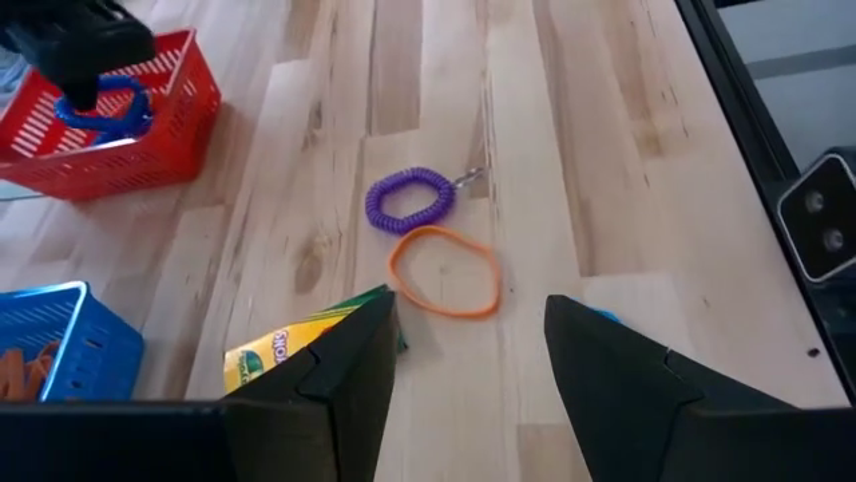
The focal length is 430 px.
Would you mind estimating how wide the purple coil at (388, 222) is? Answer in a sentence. To grasp the purple coil at (388, 222), the gripper must open about 5.6 centimetres.
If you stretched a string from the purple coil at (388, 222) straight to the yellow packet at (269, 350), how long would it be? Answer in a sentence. Measured point to point, the purple coil at (388, 222) and the yellow packet at (269, 350) are 9.7 centimetres apart.
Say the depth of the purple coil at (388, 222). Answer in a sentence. The distance from the camera to the purple coil at (388, 222) is 26.0 centimetres.
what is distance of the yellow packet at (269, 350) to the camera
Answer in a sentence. The yellow packet at (269, 350) is at a depth of 23.0 centimetres.
